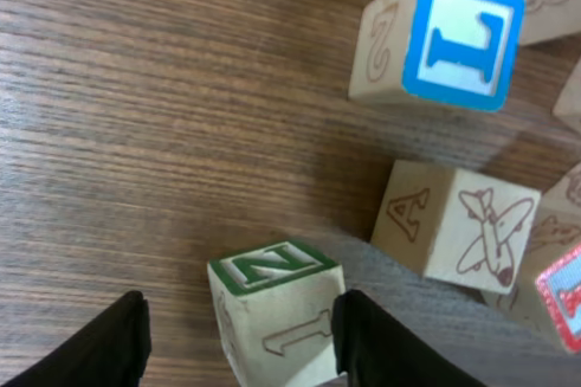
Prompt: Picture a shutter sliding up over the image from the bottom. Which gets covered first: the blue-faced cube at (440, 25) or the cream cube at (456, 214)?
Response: the cream cube

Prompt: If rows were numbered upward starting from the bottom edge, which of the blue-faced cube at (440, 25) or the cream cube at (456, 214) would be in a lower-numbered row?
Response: the cream cube

